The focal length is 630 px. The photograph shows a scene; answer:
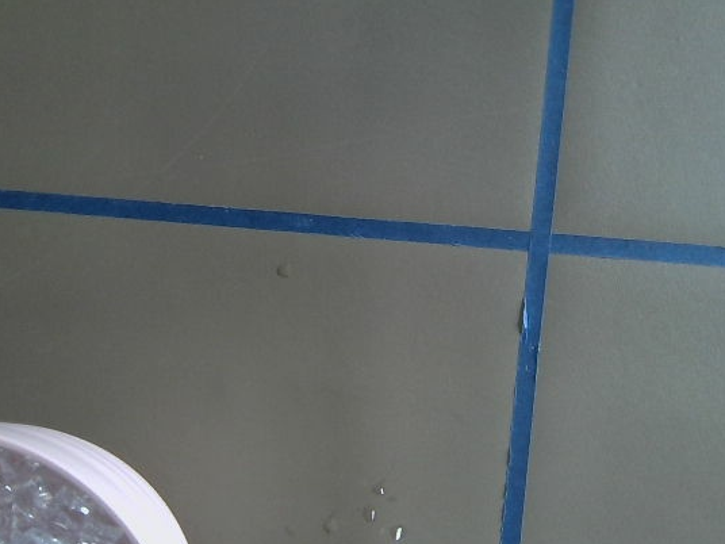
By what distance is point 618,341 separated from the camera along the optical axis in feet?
1.037

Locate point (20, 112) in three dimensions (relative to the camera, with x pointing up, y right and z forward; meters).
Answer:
(0.084, -0.181, 0.335)

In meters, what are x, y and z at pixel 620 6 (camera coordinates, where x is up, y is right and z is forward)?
(0.133, 0.129, 0.314)

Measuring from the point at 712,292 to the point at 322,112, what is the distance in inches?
8.55

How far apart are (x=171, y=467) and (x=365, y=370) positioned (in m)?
0.117

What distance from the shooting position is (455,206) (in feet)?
1.052

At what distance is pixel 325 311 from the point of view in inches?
12.81

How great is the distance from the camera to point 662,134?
1.029 feet

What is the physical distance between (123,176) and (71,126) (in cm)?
3.9

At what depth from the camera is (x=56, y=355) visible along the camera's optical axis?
335mm

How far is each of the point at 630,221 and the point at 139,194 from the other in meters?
0.253

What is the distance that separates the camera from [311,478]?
1.071 ft

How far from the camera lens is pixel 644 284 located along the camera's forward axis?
1.033 feet

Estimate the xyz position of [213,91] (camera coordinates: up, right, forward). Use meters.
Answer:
(0.094, -0.078, 0.328)

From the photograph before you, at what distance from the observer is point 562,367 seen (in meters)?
0.318

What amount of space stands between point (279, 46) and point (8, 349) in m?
0.217

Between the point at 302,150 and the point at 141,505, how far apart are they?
0.602ft

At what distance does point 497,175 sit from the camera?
0.319 m
